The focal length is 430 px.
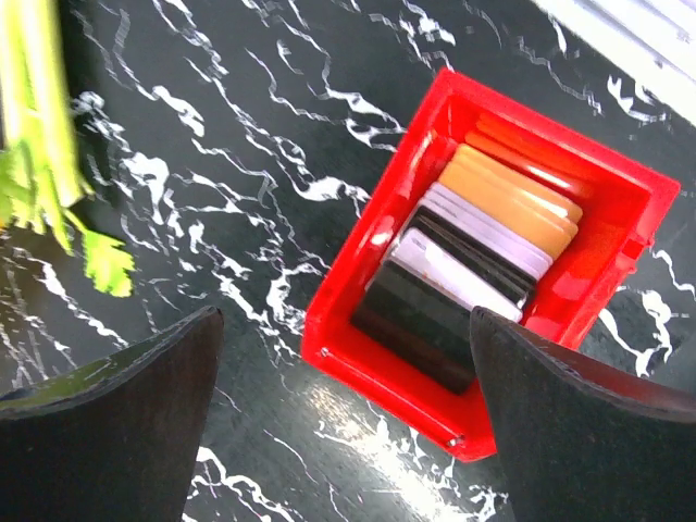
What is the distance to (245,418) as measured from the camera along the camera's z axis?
314 mm

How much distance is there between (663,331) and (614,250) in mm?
107

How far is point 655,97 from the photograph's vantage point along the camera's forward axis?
0.25 metres

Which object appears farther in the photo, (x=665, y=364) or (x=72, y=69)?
(x=72, y=69)

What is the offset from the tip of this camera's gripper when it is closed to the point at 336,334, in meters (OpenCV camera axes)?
(-0.008, 0.023, 0.116)

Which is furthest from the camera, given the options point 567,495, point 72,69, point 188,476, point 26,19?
point 72,69

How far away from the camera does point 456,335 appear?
0.869 ft

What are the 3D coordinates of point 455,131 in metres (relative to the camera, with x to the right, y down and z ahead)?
(0.062, -0.081, 0.255)

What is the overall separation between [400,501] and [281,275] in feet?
0.58

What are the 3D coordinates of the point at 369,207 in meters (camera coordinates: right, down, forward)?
(0.008, -0.029, 0.213)

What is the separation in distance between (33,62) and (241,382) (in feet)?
0.92

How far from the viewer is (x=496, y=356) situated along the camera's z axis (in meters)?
0.12

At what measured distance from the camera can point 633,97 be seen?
257mm

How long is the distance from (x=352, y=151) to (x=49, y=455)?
0.843 feet

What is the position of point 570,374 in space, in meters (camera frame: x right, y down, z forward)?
(0.045, 0.023, 0.088)

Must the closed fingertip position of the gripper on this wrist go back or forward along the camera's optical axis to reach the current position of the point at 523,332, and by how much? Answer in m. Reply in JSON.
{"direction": "back", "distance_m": 0.031}

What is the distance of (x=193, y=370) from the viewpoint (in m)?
0.12

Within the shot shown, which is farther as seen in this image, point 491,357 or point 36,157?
point 36,157

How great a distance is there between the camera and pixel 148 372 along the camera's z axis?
9.4 cm

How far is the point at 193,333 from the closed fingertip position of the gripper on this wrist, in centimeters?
5.2

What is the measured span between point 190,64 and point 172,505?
0.31 m

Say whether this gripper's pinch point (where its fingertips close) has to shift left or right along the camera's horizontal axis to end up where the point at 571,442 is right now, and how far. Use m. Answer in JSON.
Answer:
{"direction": "right", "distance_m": 0.044}

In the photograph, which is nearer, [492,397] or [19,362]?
[492,397]

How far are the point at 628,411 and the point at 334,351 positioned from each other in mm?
194

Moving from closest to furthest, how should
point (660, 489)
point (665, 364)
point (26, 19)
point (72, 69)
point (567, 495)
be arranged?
point (660, 489)
point (567, 495)
point (665, 364)
point (26, 19)
point (72, 69)

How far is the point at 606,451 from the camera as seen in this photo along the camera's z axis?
0.07 meters

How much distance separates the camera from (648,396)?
0.07 m
